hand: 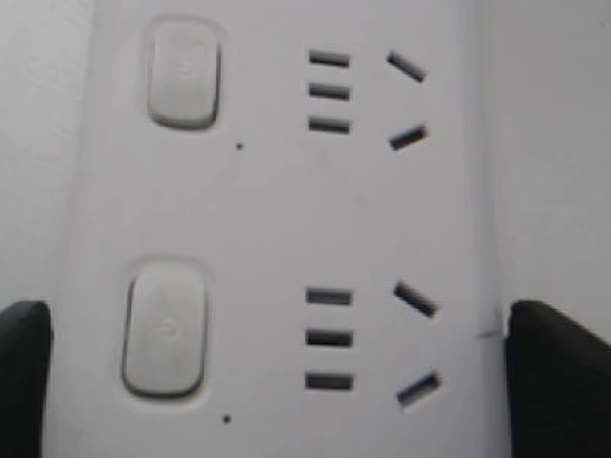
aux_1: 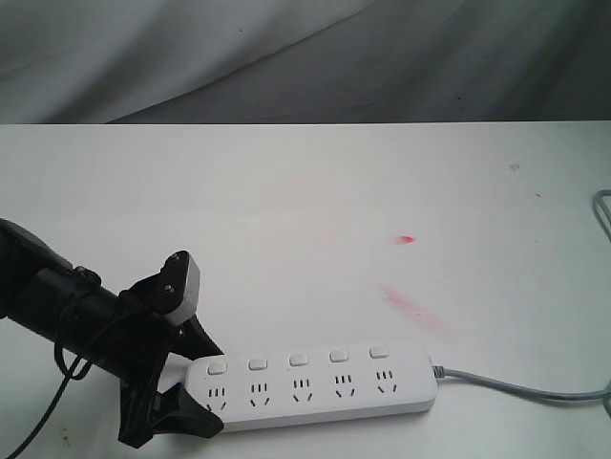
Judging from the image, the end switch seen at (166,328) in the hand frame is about 2.0 cm long.
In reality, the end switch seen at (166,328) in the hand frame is 1.2 cm wide.
